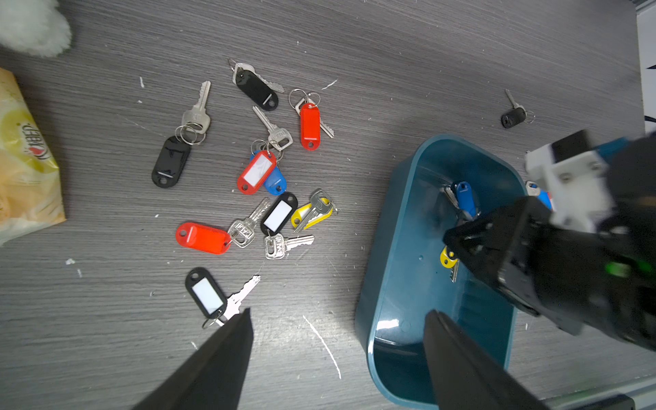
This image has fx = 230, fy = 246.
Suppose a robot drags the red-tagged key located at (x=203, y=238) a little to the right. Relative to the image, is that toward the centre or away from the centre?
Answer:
toward the centre
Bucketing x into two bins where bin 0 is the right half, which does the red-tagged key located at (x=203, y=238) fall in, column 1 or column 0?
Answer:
column 1
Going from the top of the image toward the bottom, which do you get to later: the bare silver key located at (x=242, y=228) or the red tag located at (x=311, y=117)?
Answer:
the bare silver key
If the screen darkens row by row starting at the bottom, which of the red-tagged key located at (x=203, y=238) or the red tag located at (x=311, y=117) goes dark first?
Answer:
the red-tagged key
